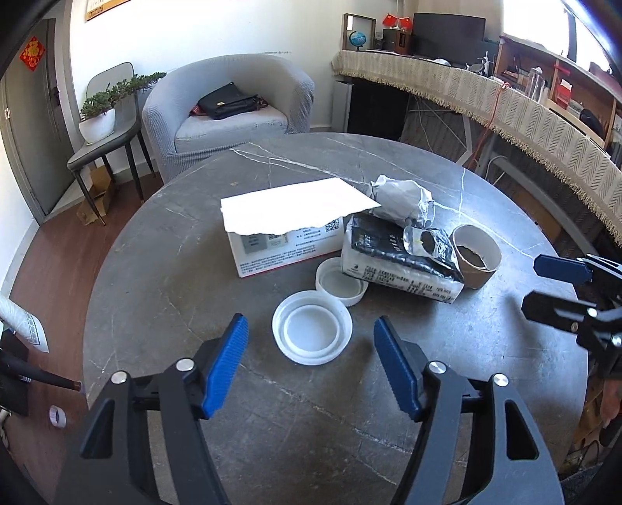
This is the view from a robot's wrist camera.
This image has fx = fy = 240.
Operator: Looking at the picture, what's the actual width of the white plastic lid at (311, 325)? Use a full sentence.
Robot: The span of the white plastic lid at (311, 325) from edge to edge is 1.6 in.
Operator: distance camera the white plastic lid at (311, 325)
Use a full sentence.
Robot: In camera coordinates, the white plastic lid at (311, 325) has a depth of 4.8 in.
Operator: Figure out whether the grey armchair at (182, 139) or the tape roll at (478, 253) is nearer the camera. Use a full sentence.
Robot: From the camera's viewpoint, the closer of the tape roll at (478, 253) and the grey armchair at (182, 139) is the tape roll.
